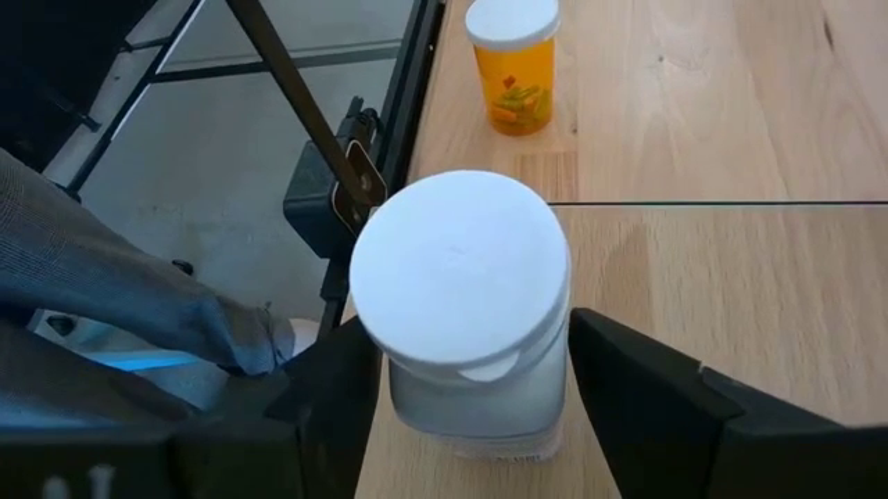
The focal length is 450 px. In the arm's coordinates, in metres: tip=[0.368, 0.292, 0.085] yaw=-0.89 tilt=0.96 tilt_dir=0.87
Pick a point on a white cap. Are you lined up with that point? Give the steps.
White cap: pixel (458, 312)
Where the gripper would land, going straight down: (486, 324)
Offset right in the image ≈ 0.002 m
Offset up in the image ≈ -0.013 m (measured parallel to the ground, though from here the point appears above the landing spot)
Image right, in the arm's axes = (cos(yaw), sin(yaw)) = (cos(-0.89), sin(-0.89)) = (0.629, -0.777)
Image up, in the arm's axes = (-sin(yaw), cos(yaw)) = (0.777, 0.629)
Move = offset right × image right + offset up × image up = 0.002 × (0.629, -0.777) + (-0.013) × (0.777, 0.629) = (-0.009, -0.010) m
Goal = tip + move = (0.368, 0.292) + (-0.009, -0.010) = (0.359, 0.282) m
Distance to move = √((-0.009)² + (-0.010)²) = 0.013 m
Lined up (within 0.02 m)? 0.013 < 0.02, so yes
